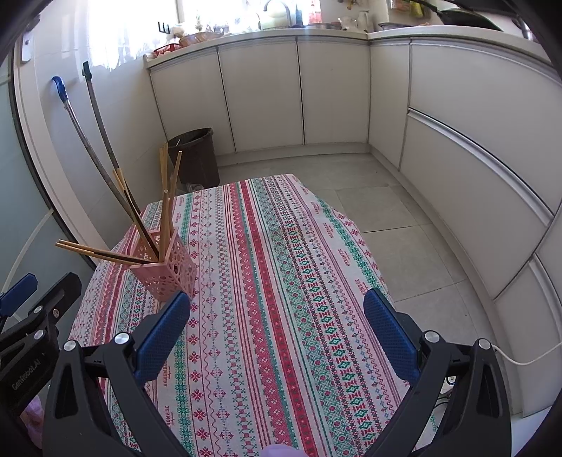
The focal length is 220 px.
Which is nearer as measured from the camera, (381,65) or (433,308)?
(433,308)

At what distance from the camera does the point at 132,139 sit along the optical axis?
757mm

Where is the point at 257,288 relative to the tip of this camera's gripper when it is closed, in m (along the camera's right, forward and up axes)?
(-0.032, 0.204, -0.051)

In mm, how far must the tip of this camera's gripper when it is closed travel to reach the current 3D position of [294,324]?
180

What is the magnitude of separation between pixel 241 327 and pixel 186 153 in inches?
34.15

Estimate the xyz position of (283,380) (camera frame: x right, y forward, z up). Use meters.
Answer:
(0.008, 0.225, -0.184)

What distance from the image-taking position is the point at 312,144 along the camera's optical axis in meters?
1.20

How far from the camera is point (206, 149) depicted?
0.94m

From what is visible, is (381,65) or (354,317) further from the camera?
(381,65)

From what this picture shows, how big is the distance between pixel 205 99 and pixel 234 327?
3.706 feet

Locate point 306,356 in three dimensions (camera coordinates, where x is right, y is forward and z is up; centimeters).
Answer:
(3.7, 24.6, -16.0)

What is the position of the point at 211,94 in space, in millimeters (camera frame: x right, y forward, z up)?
(-349, 945, 731)

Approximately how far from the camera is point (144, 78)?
0.76 metres

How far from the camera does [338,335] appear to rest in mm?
261

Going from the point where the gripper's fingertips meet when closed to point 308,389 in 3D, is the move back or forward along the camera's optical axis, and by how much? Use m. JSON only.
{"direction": "forward", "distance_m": 0.083}

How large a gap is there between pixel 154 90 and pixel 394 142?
1.30 meters

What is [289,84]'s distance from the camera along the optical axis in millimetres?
942

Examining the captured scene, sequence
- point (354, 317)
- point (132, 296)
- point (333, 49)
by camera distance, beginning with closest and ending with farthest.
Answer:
point (354, 317) < point (132, 296) < point (333, 49)

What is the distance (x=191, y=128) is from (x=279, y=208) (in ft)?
3.09

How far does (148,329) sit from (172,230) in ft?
0.84

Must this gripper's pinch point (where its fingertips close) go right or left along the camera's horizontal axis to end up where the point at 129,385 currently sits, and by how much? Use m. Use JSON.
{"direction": "left", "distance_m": 0.045}

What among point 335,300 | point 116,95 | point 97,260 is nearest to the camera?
point 335,300

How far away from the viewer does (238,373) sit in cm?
23.5

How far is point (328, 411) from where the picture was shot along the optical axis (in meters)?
0.19

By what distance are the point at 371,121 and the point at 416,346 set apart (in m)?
1.30

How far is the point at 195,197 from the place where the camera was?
21.40 inches

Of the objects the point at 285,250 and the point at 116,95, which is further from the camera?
the point at 116,95
